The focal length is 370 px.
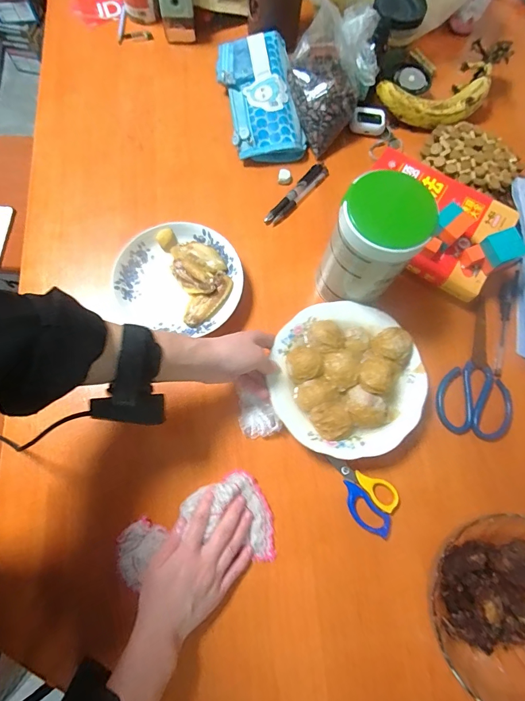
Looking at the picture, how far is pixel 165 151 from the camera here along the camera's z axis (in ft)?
1.902

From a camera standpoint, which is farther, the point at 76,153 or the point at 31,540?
the point at 76,153

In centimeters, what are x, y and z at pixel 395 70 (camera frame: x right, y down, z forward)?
(22.8, -48.1, 62.9)

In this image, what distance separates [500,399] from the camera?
1.614 ft

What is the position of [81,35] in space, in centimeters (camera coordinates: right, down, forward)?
(-32.9, -57.2, 66.4)

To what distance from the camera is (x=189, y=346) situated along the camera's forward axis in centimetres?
37.4

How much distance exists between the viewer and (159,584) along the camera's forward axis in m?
0.379

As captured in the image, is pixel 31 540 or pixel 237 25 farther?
pixel 237 25

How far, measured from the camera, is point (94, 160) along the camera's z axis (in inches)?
22.82

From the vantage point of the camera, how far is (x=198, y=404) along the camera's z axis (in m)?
0.482

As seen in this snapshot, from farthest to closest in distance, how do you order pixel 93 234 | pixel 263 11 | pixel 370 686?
pixel 263 11
pixel 93 234
pixel 370 686

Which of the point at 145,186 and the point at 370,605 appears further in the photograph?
the point at 145,186

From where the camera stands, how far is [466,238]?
515 mm

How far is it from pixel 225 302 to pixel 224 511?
0.864 feet

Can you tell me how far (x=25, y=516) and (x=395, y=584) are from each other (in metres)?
0.447

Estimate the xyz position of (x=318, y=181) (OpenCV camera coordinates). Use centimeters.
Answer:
(8.9, -27.0, 58.5)

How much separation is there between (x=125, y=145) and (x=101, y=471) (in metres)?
0.492

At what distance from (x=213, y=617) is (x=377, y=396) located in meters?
0.314

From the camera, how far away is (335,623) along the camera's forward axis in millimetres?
421

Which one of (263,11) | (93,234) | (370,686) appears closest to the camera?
(370,686)

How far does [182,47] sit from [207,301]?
503 millimetres

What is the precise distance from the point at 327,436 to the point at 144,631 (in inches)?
10.54

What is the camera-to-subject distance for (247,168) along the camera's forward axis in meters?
0.586
